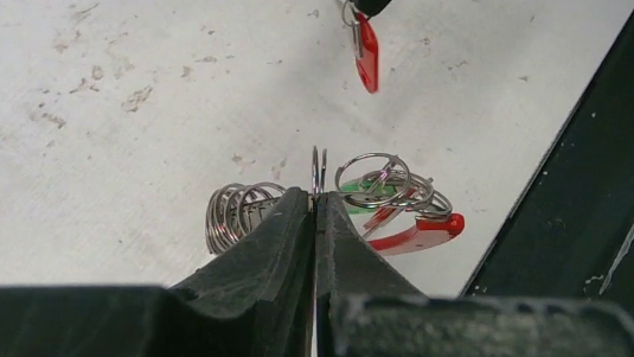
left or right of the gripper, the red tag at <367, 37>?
Right, no doubt.
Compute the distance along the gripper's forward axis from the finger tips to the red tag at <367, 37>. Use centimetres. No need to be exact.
11 centimetres.
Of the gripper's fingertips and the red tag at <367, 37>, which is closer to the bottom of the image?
The gripper's fingertips are nearer the bottom of the image than the red tag at <367, 37>.
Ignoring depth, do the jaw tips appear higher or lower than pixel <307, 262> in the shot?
In the shot, the jaw tips appear higher than pixel <307, 262>.
